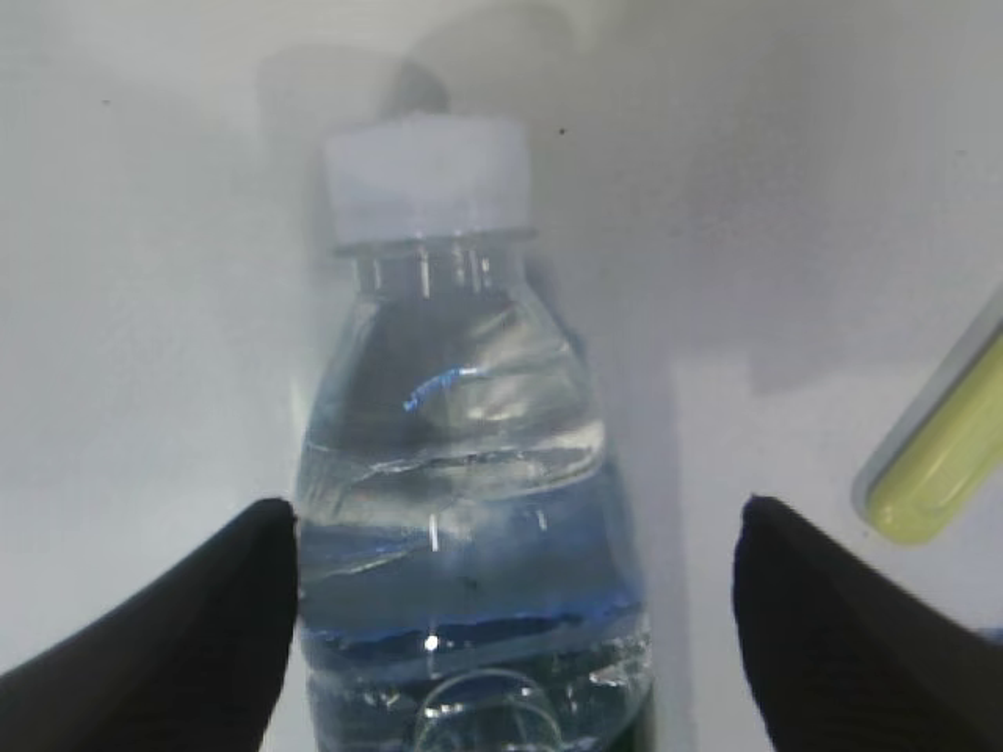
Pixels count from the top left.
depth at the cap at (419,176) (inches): 4.4
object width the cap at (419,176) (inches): 0.7
